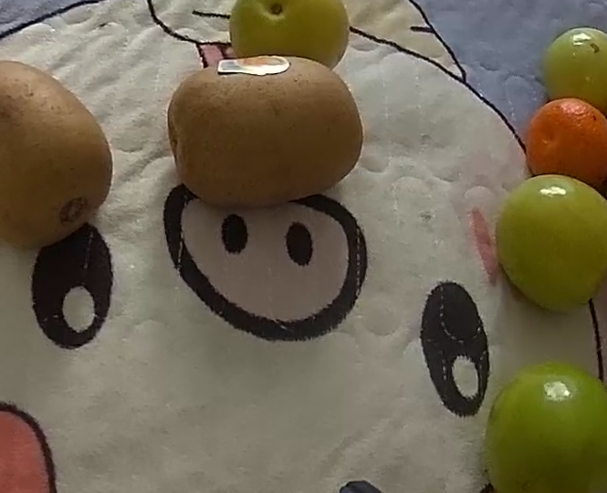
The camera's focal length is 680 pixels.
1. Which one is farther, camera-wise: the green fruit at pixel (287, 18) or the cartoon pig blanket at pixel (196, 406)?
the green fruit
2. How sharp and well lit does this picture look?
Slightly soft, with dim, uneven light
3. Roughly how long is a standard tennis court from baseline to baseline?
A standard tennis court is about 23.77 metres (78 feet) long.
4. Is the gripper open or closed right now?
Can't tell; the gripper isn't clearly visible
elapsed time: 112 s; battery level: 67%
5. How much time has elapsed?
112 s
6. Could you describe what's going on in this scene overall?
Several fruits rest on a pale fabric printed with a cartoon pig-like face. Two brown kiwi-like fruits sit near the snout and one eye, while round green fruits and a small orange one are spread along the top and right side.
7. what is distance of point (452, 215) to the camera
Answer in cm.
25.9cm
